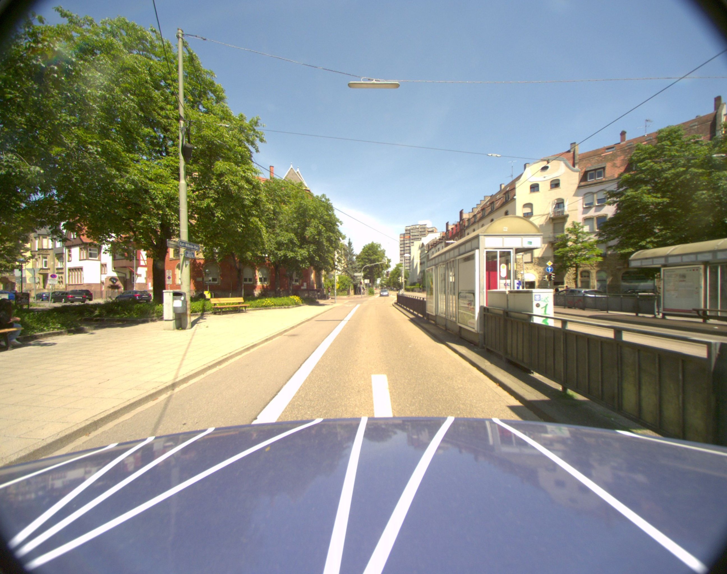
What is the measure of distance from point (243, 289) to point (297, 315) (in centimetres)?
2331

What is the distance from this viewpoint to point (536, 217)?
3757cm

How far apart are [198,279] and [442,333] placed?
31876 millimetres

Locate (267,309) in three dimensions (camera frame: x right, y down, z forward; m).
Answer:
(-6.28, 1.26, 16.46)

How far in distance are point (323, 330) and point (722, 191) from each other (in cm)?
2398

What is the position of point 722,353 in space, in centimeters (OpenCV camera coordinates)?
(861, 153, 615)

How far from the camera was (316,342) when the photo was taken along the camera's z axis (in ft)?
26.0

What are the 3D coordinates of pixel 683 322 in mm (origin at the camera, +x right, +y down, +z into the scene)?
(12788, 1307, 10257)

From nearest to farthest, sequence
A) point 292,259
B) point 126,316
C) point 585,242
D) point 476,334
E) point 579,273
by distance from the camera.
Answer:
point 476,334
point 126,316
point 292,259
point 585,242
point 579,273

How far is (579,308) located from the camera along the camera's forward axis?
14.8m

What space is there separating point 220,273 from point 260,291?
556cm

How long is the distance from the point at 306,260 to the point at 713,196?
26394 mm

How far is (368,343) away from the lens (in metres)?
7.56

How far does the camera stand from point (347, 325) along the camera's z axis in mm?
11461

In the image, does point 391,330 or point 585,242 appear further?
point 585,242

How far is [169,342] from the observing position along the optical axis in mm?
7294

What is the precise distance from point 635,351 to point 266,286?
38.0 m

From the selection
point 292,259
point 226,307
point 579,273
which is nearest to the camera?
point 226,307

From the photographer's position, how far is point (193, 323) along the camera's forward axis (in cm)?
1071

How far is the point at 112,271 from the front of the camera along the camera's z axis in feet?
134

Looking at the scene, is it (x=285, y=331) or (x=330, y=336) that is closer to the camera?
(x=330, y=336)

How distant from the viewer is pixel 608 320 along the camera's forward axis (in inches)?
433
